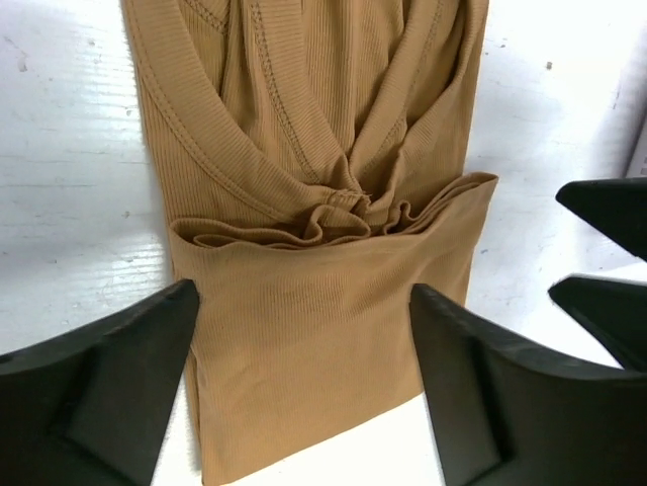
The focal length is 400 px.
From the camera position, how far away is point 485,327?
0.322 ft

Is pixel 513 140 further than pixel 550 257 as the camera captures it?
No

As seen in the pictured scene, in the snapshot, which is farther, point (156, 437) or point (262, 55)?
point (262, 55)

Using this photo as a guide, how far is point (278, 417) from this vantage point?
0.239m

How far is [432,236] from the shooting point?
0.237 metres

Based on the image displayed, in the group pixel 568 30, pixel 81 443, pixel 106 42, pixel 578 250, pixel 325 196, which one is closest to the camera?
pixel 81 443

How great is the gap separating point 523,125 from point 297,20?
0.196 m

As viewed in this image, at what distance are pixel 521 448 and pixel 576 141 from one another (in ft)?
1.122

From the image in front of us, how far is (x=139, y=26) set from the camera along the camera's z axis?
5.81 inches

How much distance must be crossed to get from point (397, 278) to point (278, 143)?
0.107 metres

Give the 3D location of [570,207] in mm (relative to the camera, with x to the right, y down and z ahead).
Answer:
(142, -22, 219)

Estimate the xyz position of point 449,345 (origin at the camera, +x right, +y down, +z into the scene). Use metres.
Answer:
(0.034, 0.025, 0.100)

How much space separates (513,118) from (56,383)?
302mm

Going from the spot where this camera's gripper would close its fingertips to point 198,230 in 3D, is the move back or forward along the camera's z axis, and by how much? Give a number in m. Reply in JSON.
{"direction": "forward", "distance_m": 0.031}

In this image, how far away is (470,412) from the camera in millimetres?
86

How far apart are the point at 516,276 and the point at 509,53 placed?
18.8cm

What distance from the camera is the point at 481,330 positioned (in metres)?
0.095

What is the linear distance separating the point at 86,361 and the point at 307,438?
0.212 meters

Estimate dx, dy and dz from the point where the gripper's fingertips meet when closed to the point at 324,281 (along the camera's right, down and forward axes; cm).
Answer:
(1.0, 0.2, 5.9)

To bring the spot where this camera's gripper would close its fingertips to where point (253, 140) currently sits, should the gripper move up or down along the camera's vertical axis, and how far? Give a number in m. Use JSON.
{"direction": "up", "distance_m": 0.064}

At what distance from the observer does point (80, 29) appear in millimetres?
142

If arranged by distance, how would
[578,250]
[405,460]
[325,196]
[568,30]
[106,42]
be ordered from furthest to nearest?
1. [578,250]
2. [405,460]
3. [568,30]
4. [325,196]
5. [106,42]

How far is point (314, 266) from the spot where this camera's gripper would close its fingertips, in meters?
0.052

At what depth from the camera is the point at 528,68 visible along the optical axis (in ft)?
0.883

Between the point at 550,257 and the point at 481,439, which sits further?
the point at 550,257

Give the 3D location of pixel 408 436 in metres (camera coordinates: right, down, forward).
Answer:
(0.082, 0.168, 0.350)

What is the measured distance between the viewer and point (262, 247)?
7.18 inches
